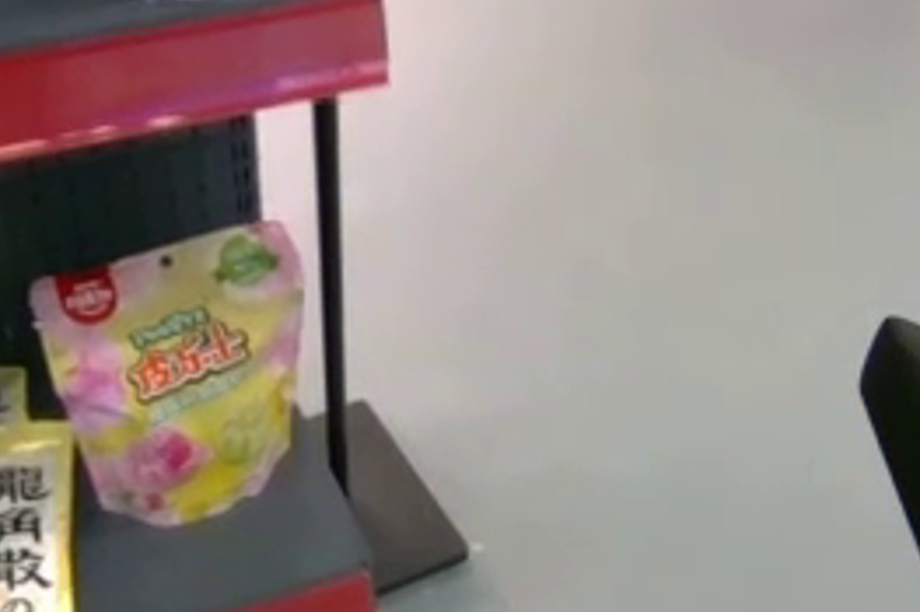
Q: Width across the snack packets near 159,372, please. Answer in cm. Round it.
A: 16 cm or so.
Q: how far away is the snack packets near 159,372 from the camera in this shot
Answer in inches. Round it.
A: That's 30 in.
